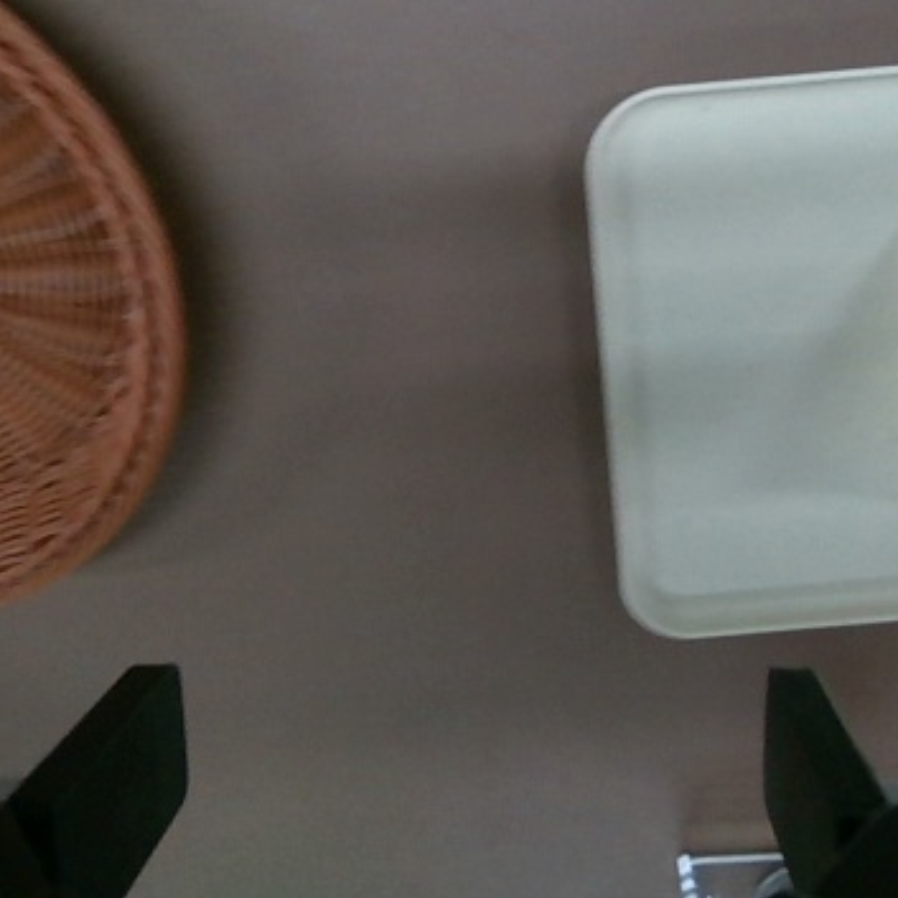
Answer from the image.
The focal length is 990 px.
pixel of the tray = (754, 377)
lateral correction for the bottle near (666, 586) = no bottle visible
